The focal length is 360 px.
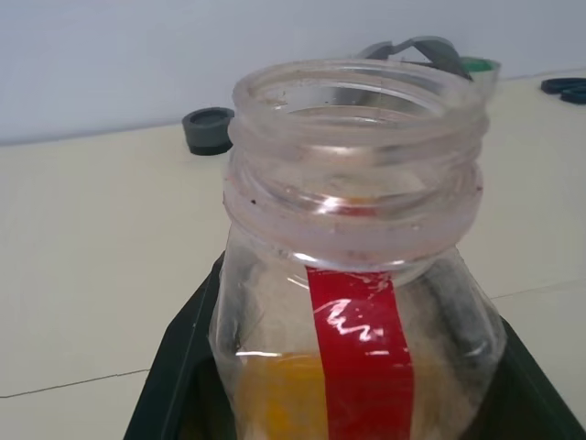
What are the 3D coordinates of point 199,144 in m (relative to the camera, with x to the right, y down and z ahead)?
(-0.107, -0.080, 0.407)

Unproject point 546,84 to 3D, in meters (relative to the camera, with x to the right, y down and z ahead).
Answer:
(0.342, -0.179, 0.499)

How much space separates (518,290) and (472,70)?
368 millimetres

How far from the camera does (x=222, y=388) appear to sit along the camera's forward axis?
0.065 meters

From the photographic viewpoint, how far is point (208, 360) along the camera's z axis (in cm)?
6.2

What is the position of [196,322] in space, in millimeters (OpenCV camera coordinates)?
(-19, 20, 69)

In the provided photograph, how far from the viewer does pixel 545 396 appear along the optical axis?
0.061 m

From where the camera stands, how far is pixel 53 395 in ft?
0.659

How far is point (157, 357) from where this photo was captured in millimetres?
64

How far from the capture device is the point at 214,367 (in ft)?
0.207

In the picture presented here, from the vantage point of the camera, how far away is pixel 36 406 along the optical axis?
19.5 cm

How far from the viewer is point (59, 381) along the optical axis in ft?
0.682

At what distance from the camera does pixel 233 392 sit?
0.214ft
